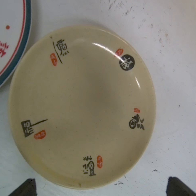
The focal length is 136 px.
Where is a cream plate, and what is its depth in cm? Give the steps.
Pixel: (82, 106)
Opposite edges: (9, 117), (156, 97)
Apparent size = √((156 - 9)² + (117 - 97)²) = 148 px
Actual size ≈ 15.1 cm
Distance from the camera = focal length · actual size / apparent size = 136 · 15.1 / 148 = 13.9 cm
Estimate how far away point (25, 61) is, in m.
0.116
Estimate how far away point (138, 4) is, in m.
0.174
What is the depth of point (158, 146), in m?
0.188
